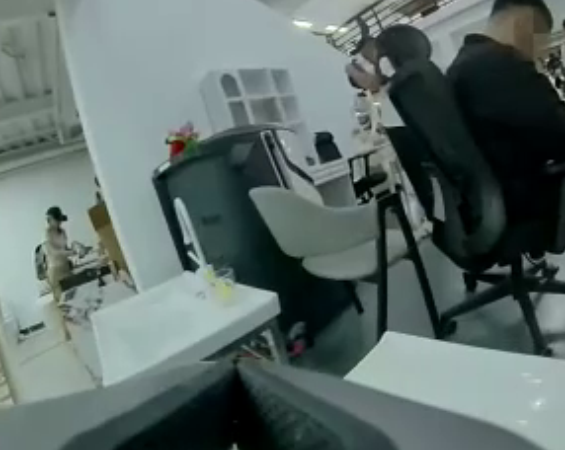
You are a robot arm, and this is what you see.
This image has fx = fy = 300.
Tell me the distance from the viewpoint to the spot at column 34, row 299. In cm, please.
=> 335.7
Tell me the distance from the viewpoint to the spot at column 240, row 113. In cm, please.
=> 263.2
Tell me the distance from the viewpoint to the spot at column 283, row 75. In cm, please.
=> 305.0
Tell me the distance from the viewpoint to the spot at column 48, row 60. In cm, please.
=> 208.4
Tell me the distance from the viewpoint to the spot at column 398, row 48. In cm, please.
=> 84.8
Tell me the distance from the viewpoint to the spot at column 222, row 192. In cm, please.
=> 123.5
